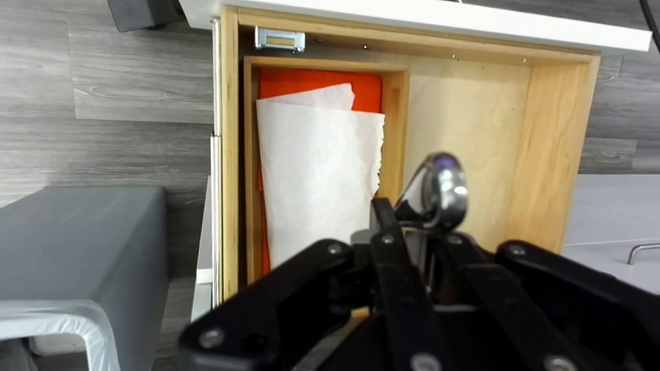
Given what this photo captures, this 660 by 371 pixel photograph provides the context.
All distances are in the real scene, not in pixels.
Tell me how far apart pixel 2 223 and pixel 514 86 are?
883mm

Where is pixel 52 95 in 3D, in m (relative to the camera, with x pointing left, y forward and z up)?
(0.703, 0.950, 0.228)

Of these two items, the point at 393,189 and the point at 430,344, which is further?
the point at 393,189

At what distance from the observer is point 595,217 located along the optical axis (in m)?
0.84

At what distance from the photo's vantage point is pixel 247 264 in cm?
36.2

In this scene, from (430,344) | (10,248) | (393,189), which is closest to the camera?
(430,344)

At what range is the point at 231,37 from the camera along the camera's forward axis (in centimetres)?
29.6

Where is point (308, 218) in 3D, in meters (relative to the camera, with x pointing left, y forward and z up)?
(0.027, 0.415, -0.035)

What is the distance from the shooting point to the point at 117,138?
1014 millimetres

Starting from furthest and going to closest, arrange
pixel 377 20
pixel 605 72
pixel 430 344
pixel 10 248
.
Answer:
pixel 605 72
pixel 10 248
pixel 377 20
pixel 430 344

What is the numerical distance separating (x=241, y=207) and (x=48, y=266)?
14.03 inches

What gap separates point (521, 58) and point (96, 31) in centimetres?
99.1

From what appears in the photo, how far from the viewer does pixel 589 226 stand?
0.78 meters

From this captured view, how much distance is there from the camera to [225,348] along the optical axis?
0.08 m

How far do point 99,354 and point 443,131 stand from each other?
459mm

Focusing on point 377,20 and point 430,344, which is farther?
point 377,20

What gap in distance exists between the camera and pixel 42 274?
48.6 centimetres

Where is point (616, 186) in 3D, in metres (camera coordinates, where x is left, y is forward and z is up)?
(-0.914, 1.217, -0.001)

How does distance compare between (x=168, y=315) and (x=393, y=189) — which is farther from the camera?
(x=168, y=315)

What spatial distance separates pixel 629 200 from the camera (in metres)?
1.03

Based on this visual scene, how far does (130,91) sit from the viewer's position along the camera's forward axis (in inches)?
39.25

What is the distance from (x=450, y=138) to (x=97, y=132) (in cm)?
93.7

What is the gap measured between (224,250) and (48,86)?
0.92 m
